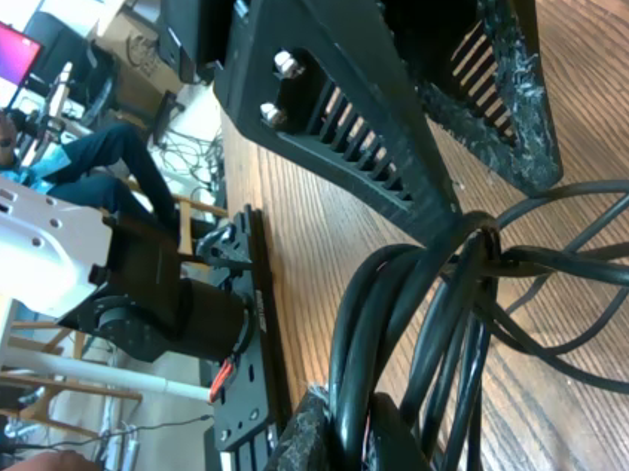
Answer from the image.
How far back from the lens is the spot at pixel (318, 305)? 41.3 centimeters
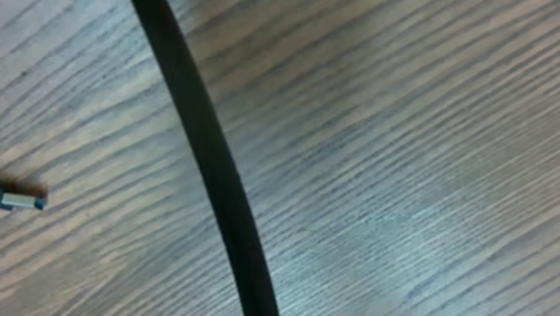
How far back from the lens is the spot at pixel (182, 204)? 22.4 centimeters
